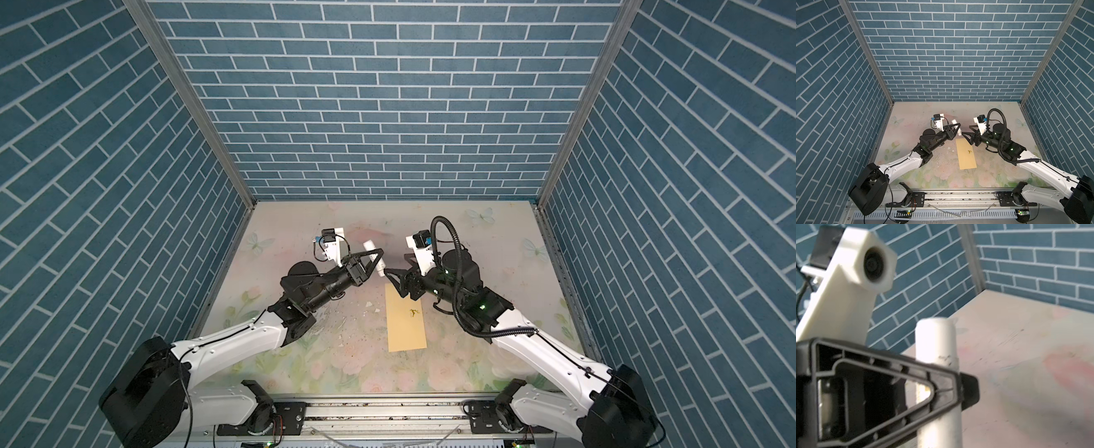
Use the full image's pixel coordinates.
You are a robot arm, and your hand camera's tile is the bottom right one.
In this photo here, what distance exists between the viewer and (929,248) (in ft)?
2.467

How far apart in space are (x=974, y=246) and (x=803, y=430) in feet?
2.571

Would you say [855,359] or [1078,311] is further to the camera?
[1078,311]

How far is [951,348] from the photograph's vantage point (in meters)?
0.126

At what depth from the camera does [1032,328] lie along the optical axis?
573 millimetres

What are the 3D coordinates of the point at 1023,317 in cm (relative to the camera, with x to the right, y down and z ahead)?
(22.2, -4.6, 62.5)

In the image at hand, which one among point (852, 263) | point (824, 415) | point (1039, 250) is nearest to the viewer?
point (824, 415)

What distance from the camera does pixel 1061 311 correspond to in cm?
58.4

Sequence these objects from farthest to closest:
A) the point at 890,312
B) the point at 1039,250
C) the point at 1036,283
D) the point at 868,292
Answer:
the point at 890,312
the point at 1036,283
the point at 1039,250
the point at 868,292

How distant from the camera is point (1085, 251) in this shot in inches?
20.07

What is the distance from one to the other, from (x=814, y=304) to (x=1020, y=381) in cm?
39.9

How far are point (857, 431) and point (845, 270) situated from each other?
95 mm

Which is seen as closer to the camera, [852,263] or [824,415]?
[824,415]

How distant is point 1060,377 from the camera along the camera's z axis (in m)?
0.427

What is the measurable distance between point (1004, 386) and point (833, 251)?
38.9 cm

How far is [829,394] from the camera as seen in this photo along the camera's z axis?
125 millimetres

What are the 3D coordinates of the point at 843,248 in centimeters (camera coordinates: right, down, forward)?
(-6.3, -5.1, 16.0)

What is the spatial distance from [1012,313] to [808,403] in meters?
0.608

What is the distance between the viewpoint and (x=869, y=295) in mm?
181

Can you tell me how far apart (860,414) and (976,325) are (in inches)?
22.55

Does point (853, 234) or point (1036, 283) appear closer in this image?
point (853, 234)

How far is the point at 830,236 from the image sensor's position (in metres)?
0.168

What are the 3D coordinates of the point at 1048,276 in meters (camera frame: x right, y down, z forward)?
(0.291, -0.152, 0.624)
